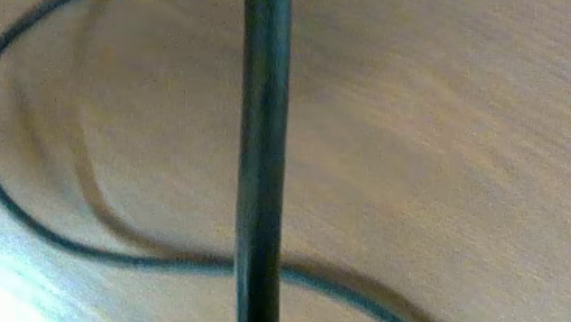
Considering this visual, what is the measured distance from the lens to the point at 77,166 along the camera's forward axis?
228 millimetres

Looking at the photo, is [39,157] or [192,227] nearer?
[192,227]

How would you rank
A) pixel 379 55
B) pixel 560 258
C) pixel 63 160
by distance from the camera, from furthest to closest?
pixel 63 160 > pixel 379 55 > pixel 560 258

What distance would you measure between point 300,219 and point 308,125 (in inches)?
1.48

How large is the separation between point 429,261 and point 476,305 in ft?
0.072

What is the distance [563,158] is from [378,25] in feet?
0.275

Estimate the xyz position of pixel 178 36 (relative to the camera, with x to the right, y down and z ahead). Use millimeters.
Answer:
(-47, -55, 224)

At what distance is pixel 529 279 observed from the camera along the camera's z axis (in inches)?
7.11

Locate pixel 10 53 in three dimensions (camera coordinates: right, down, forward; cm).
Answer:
(-13.6, -5.3, 24.4)

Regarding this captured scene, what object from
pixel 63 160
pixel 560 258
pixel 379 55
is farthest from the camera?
pixel 63 160

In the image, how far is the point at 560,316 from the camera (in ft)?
0.580

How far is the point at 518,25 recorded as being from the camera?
0.632 ft

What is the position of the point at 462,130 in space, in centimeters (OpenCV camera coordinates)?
(6.6, -1.1, 19.2)

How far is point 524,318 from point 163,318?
0.140 metres

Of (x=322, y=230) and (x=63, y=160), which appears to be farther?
(x=63, y=160)

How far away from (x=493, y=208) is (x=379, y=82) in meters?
0.063

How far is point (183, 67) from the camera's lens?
22.2 centimetres

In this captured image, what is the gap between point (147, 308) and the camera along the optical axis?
211 mm

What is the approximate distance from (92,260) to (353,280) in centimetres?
11.5

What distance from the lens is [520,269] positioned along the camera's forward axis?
182 millimetres

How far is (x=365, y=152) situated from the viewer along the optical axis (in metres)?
0.199

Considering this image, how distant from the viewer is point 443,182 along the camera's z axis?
19.1 cm
